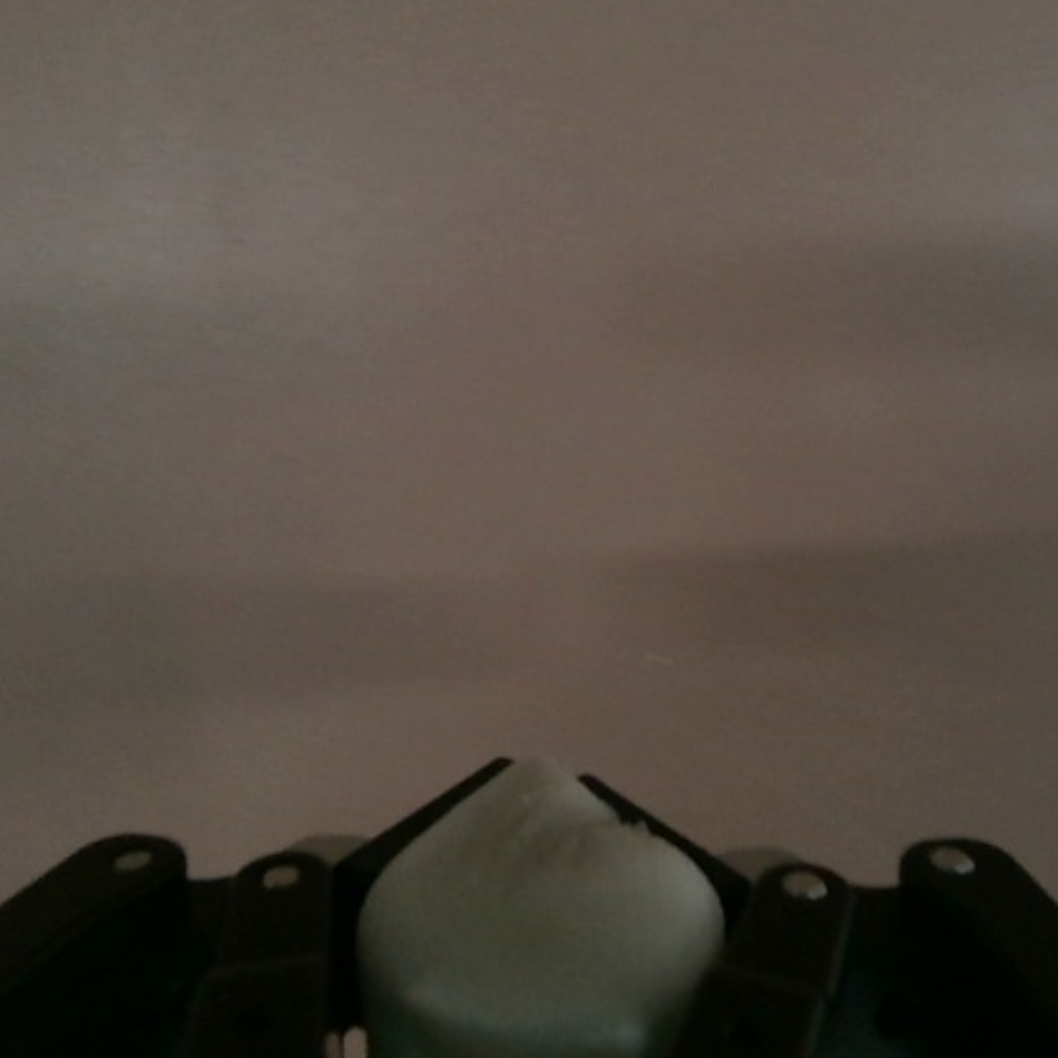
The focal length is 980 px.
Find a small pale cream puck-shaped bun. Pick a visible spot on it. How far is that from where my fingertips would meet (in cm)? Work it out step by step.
Where the fingertips would meet: at (542, 833), depth ≈ 16.4 cm
Small pale cream puck-shaped bun: at (536, 926), depth ≈ 9.9 cm
Forward = object depth - fingertip depth = 9.9 - 16.4 = -6.5 cm
Right of the fingertips ≈ 0.3 cm
Down from the fingertips ≈ -1.5 cm
Total distance = √(forward² + right² + down²) = √((-6.5)² + 0.3² + (-1.5)²) = 6.7 cm
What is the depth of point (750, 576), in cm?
27.9
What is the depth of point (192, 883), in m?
0.115
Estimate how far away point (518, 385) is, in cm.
27.0
